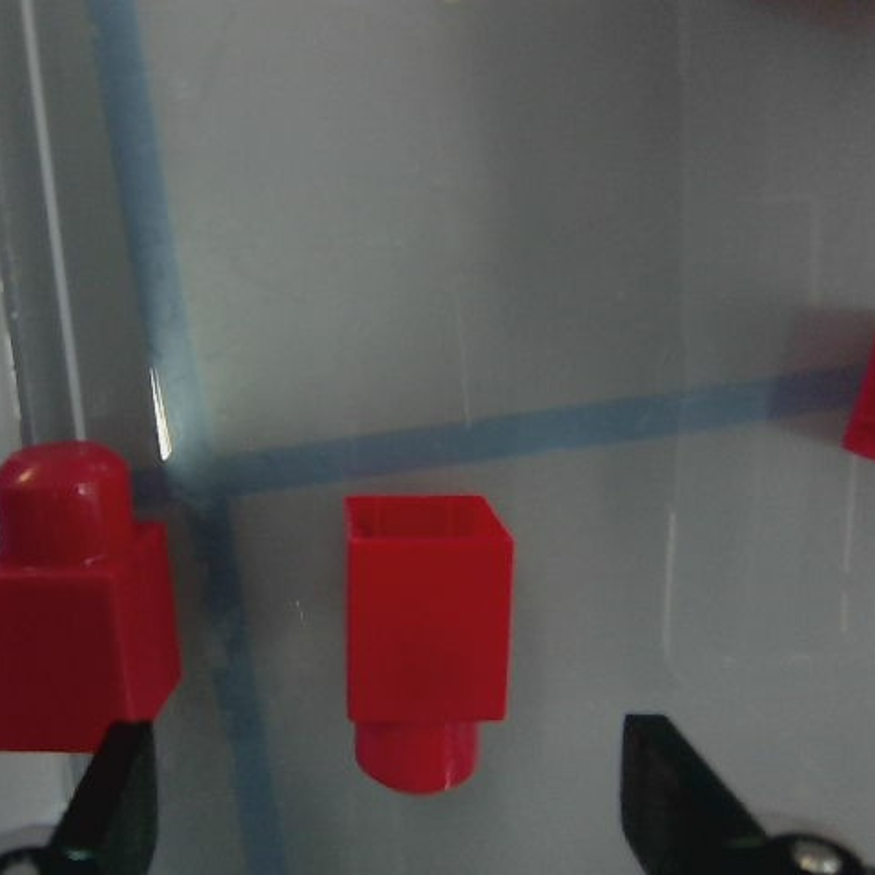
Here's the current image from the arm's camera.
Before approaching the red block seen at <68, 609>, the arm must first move 60mm to the left and 26mm up.
